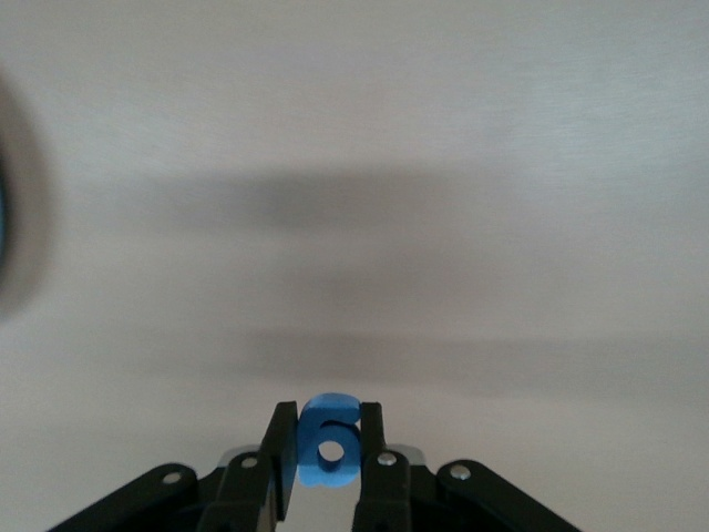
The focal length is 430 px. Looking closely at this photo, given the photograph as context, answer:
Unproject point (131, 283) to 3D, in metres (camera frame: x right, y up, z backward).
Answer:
(-0.133, -0.009, -0.250)

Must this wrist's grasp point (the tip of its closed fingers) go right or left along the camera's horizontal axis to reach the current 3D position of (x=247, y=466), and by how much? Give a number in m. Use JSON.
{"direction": "left", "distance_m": 0.019}

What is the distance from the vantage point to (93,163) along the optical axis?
23.7cm

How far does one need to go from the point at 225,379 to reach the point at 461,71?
209 millimetres

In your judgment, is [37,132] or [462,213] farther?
[37,132]

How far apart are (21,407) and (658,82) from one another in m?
0.413

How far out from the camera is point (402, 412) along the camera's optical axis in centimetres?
23.8

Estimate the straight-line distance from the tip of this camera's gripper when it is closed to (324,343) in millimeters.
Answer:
76

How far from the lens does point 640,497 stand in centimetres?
22.5

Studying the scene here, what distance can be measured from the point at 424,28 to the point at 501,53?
0.118 feet

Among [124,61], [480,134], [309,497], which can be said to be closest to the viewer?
[480,134]

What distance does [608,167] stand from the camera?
0.628 feet

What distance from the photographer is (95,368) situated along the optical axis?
27.0 centimetres

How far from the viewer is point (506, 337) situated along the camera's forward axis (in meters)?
0.218

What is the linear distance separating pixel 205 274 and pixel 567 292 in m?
0.190

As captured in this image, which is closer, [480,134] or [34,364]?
[480,134]

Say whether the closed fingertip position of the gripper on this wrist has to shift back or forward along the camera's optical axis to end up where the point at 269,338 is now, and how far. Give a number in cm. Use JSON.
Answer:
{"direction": "forward", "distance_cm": 7.8}

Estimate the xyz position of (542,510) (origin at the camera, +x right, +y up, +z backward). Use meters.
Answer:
(0.041, -0.054, -0.094)

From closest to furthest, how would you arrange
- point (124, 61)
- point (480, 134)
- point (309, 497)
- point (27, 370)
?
point (480, 134) < point (124, 61) < point (309, 497) < point (27, 370)

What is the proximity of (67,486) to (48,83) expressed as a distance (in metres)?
0.266

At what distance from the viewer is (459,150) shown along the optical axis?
0.659 ft

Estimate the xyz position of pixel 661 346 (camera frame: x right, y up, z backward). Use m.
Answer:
(0.147, -0.038, -0.205)

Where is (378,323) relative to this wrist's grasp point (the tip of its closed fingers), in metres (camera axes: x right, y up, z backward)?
(0.022, 0.030, -0.064)

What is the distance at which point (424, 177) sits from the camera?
20.7 centimetres

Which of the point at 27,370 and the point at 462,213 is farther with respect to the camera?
the point at 27,370

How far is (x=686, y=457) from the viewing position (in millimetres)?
216

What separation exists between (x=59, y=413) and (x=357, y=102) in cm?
27.9
